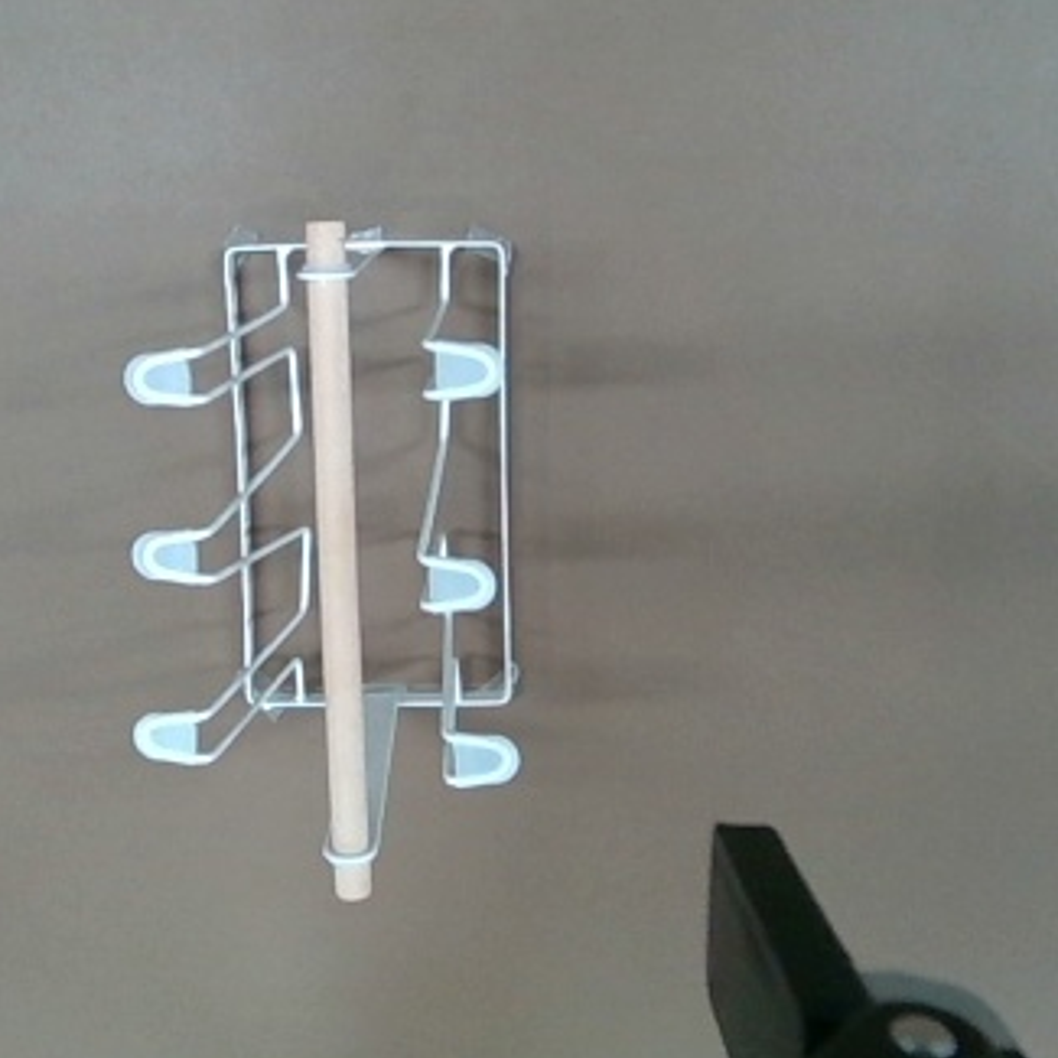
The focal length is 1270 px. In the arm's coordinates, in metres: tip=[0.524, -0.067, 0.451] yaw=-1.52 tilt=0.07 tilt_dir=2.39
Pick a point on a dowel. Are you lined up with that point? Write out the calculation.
Dowel: pixel (323, 239)
Where the gripper would land: (442, 427)
Error right in the image ≈ -0.034 m
Error up in the image ≈ 0.089 m
Image right, in the arm's axes = (cos(yaw), sin(yaw)) = (cos(-1.52), sin(-1.52)) = (0.051, -0.999)
Image up, in the arm's axes = (-sin(yaw), cos(yaw)) = (0.999, 0.051)
Move = error right × image right + error up × image up = -0.034 × (0.051, -0.999) + 0.089 × (0.999, 0.051) = (0.087, 0.039) m
Goal = tip + move = (0.524, -0.067) + (0.087, 0.039) = (0.611, -0.028) m
Length of the move = √(0.087² + 0.039²) = 0.095 m
Lined up (within 0.02 m)? 0.095 ≥ 0.02, so no
